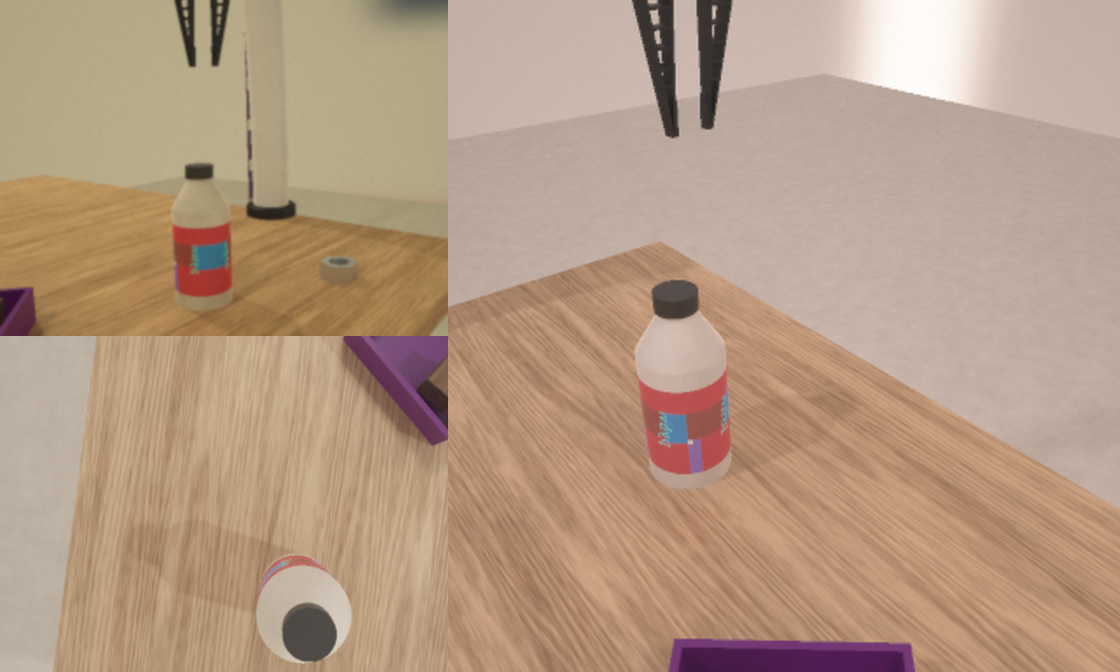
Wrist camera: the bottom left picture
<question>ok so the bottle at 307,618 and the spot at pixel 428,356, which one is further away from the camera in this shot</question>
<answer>spot at pixel 428,356</answer>
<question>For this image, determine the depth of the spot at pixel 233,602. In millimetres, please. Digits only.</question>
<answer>387</answer>
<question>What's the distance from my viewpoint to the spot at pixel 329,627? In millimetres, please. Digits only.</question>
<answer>234</answer>
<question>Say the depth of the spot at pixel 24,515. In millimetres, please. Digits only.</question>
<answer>1373</answer>
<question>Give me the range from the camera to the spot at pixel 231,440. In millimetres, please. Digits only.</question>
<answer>390</answer>
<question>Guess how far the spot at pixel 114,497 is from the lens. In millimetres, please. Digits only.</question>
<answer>400</answer>
